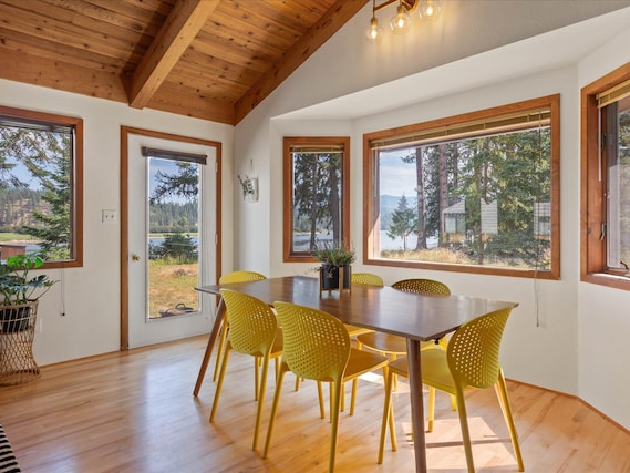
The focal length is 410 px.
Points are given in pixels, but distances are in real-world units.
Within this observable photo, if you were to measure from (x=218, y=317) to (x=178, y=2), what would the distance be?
2333mm

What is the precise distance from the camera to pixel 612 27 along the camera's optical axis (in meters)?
2.16

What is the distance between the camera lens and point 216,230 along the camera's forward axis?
14.6 ft

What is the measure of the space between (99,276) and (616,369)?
13.0 ft

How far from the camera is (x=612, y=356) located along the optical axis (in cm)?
234

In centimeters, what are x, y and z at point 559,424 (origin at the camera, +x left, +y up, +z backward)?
(-142, -109, -231)

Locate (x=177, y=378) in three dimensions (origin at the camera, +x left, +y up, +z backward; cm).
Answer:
(104, -108, -312)

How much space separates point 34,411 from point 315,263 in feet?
8.18

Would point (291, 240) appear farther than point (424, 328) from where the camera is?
Yes

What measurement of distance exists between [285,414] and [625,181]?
249 cm

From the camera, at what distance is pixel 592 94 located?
253cm

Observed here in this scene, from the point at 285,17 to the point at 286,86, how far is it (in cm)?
63

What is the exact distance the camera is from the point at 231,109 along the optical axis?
460 centimetres

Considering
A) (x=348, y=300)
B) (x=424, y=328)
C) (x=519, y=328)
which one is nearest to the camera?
(x=424, y=328)

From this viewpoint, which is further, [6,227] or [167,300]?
[167,300]

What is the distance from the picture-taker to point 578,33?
2241 millimetres

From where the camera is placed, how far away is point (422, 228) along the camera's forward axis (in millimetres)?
3682

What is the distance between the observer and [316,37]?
147 inches

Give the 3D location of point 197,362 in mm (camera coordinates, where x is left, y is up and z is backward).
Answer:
(987, -1066, -3467)

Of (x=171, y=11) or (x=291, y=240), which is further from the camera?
(x=291, y=240)

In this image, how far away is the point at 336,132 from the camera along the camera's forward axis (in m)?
4.15

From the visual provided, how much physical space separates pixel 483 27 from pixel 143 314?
3.71 m

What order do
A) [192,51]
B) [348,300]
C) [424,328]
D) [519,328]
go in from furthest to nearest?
[192,51] > [519,328] > [348,300] > [424,328]
